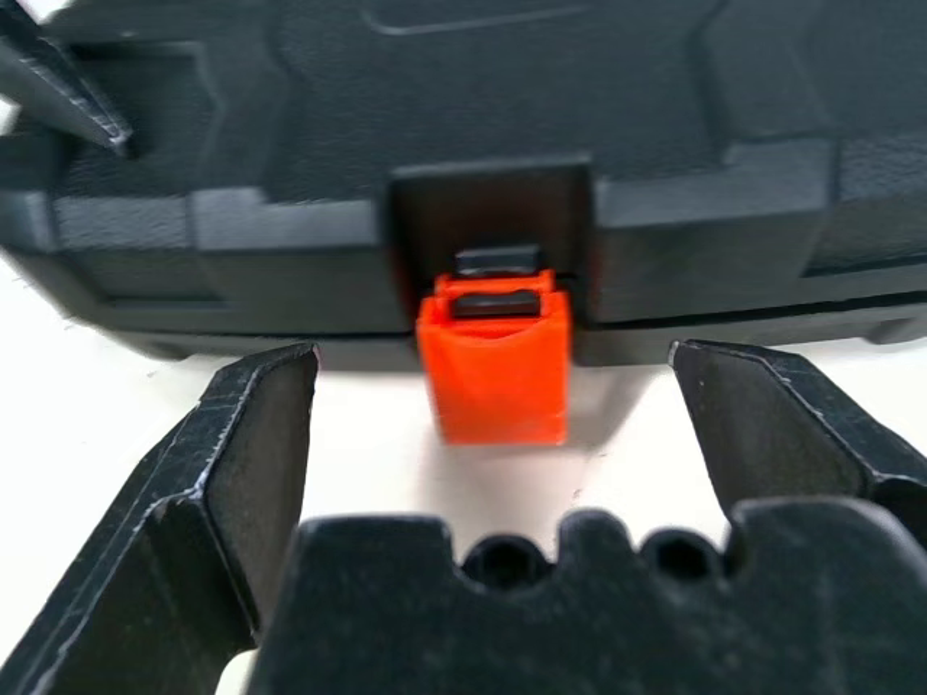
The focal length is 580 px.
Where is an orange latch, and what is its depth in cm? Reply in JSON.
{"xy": [493, 362], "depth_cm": 11.0}
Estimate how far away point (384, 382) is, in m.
0.145
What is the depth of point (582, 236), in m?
0.106
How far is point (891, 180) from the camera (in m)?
0.094
